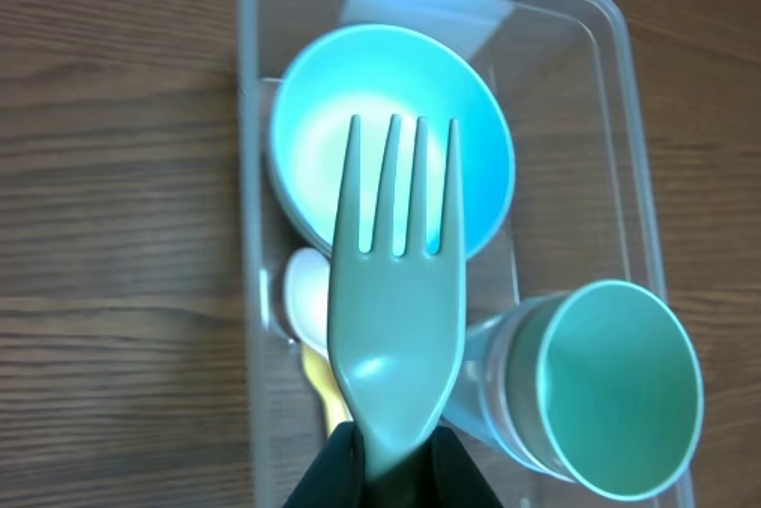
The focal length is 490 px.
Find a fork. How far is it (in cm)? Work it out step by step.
Pixel: (395, 308)
Edges: (329, 302), (464, 302)
Size in the image = 464 - 329 = 135 px
Real size ~ 2.6 cm
Distance from the camera = focal length * real size / size in the image = 490 * 2.6 / 135 = 9.4 cm
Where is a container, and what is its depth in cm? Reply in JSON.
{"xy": [545, 50], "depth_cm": 26.5}
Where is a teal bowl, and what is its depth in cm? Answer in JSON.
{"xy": [375, 72], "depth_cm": 24.6}
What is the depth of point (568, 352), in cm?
23.5
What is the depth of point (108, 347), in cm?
22.8
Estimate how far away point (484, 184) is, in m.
0.25
